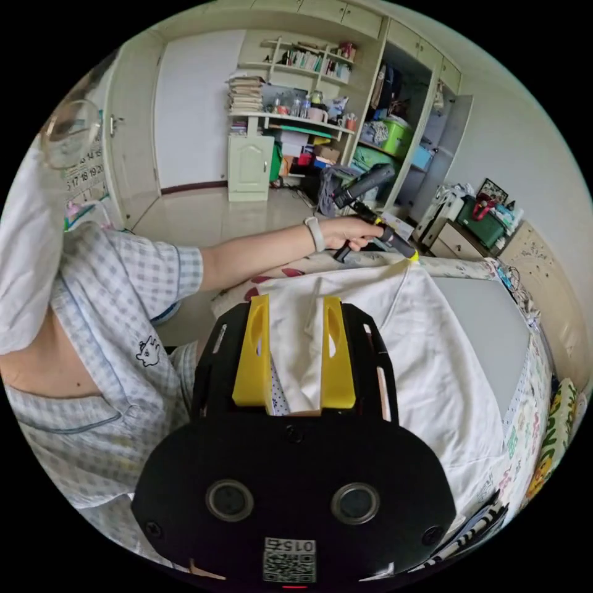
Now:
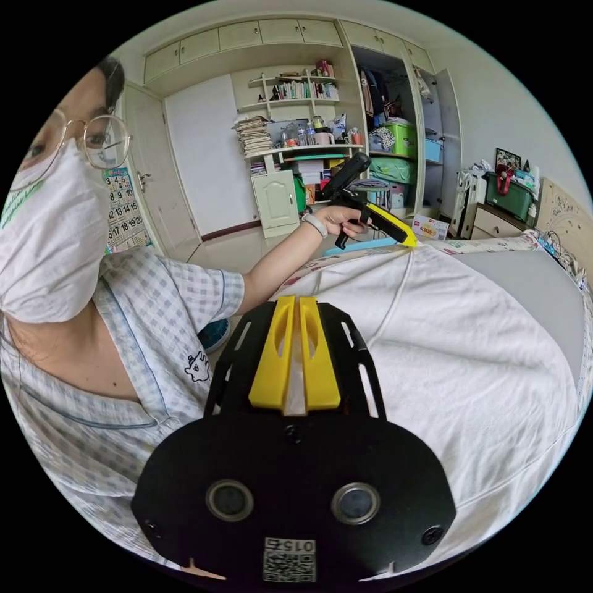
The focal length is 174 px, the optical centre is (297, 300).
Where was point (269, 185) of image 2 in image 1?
[246, 148]
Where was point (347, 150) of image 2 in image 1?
[337, 132]
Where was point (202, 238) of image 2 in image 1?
[161, 191]
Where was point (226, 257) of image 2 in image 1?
[184, 216]
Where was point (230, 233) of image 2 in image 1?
[192, 190]
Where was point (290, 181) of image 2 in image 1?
[269, 149]
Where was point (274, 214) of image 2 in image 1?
[243, 179]
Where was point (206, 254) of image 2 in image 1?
[164, 209]
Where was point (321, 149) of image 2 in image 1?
[311, 125]
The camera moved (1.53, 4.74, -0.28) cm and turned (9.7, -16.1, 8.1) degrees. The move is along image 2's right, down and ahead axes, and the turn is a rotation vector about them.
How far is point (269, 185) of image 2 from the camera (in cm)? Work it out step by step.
Match in image 1: (246, 148)
Lens distortion: too large to triangulate
Depth ≈ 164.5 cm
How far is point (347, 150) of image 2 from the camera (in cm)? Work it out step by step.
Match in image 1: (337, 132)
Lens distortion: too large to triangulate
Depth ≈ 152.5 cm
